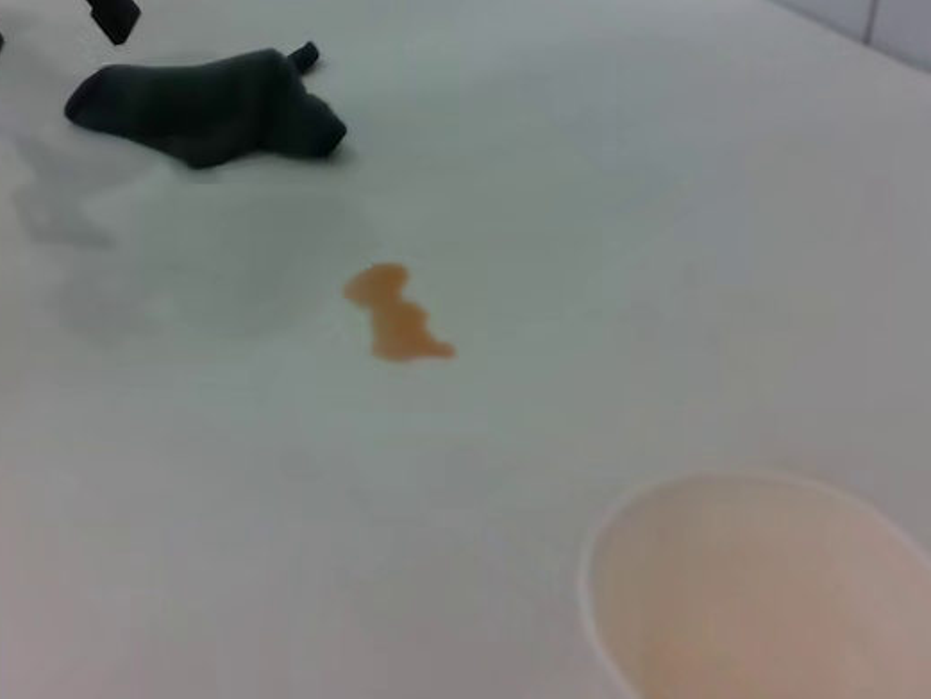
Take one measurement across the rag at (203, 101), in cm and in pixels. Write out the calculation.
Physical size ~ 4.9 cm
Edges: (199, 64), (210, 167)
Apparent size = sqrt((210 - 199)**2 + (167 - 64)**2) = 104 px
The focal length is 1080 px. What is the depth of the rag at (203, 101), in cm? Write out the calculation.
Depth = focal length * physical size / apparent size = 1080 * 4.9 / 104 = 50.9 cm
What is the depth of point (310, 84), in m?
0.58
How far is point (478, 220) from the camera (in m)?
0.46
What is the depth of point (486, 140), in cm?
52.3
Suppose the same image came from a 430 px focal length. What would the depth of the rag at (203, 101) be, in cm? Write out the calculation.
Depth = focal length * physical size / apparent size = 430 * 4.9 / 104 = 20.3 cm
